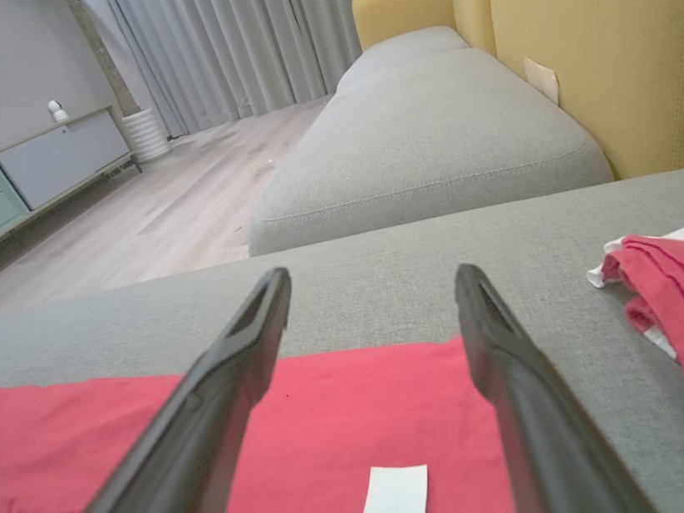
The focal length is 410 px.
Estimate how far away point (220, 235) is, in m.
1.533
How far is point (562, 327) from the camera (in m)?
0.233
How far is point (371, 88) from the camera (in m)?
1.134
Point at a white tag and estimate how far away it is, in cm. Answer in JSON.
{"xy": [397, 482], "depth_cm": 17.3}
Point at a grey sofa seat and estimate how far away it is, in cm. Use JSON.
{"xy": [376, 277], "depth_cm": 33.0}
